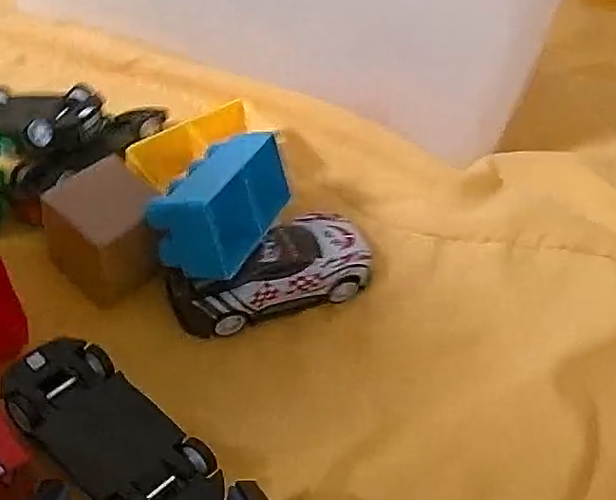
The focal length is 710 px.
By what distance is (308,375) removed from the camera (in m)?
0.201

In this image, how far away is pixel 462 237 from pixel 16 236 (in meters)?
0.152

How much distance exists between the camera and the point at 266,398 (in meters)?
0.194

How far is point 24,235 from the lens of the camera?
0.219 m

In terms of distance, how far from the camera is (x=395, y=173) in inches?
10.26

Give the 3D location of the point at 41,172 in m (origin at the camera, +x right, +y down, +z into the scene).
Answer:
(-0.086, -0.027, 0.220)

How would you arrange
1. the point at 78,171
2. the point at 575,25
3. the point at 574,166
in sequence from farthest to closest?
the point at 575,25, the point at 574,166, the point at 78,171

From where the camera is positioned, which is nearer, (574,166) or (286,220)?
(286,220)

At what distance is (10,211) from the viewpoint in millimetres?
222

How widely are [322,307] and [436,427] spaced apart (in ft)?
0.167

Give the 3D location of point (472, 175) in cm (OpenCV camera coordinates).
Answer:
(6.3, -2.9, 26.5)

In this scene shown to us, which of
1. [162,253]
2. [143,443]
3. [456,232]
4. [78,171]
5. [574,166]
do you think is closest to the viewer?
[143,443]

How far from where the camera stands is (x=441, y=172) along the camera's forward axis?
26.4cm

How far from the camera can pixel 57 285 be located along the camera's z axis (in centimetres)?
20.8

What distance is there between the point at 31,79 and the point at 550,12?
0.203 m

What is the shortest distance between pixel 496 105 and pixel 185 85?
12.2 centimetres

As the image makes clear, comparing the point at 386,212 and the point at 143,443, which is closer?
the point at 143,443

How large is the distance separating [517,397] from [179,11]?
19.3cm

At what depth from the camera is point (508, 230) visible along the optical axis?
0.249 meters

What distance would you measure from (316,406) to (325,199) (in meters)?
0.082

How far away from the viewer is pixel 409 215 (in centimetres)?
24.9

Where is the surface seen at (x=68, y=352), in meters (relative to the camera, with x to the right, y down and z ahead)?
(-0.063, 0.027, 0.177)

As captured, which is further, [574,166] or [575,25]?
[575,25]
